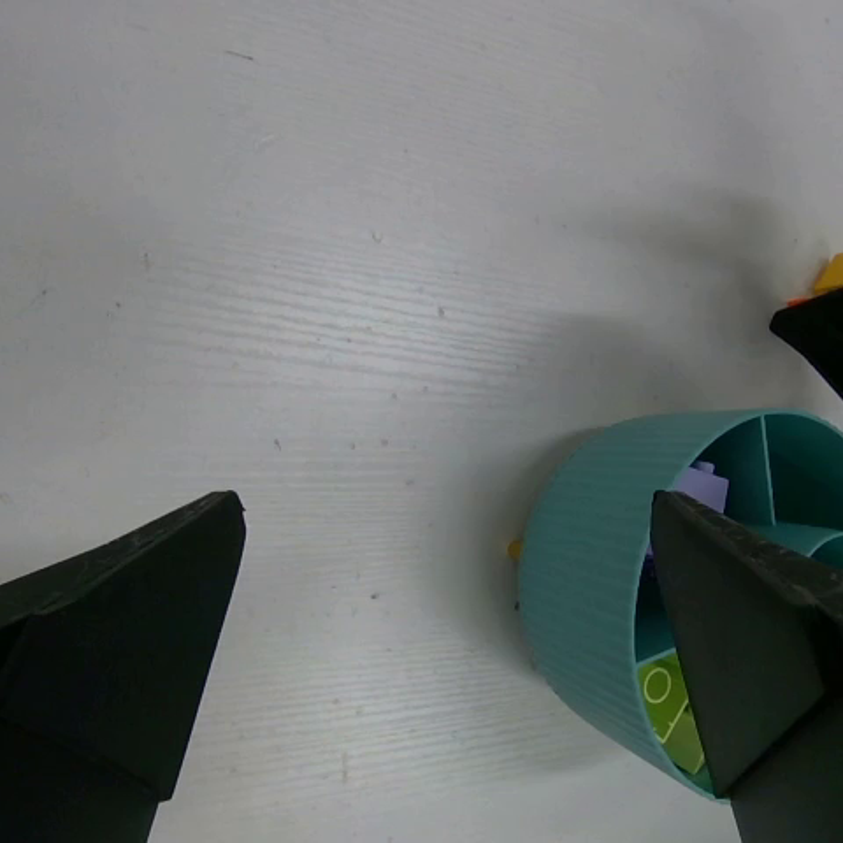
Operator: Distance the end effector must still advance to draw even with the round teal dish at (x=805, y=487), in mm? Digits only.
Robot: 86
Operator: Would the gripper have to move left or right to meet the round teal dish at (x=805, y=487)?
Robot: right
